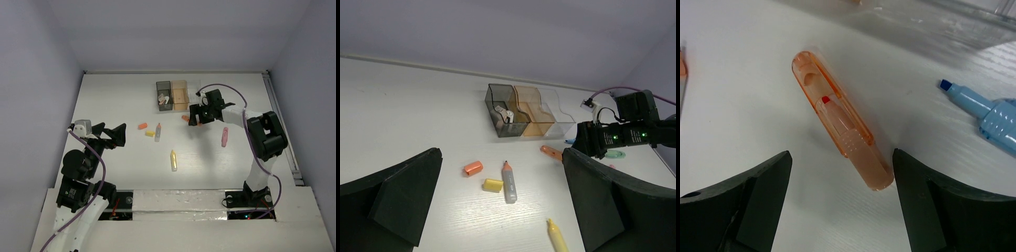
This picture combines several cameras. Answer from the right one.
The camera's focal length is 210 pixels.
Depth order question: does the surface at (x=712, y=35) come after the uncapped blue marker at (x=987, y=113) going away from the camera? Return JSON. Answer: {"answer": true}
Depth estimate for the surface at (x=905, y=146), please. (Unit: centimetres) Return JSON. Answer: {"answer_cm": 14.8}
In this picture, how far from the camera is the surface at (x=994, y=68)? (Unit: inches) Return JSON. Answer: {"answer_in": 4.7}
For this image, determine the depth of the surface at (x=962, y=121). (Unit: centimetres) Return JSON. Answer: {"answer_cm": 13.2}
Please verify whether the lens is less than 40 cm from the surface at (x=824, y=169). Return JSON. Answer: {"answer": true}
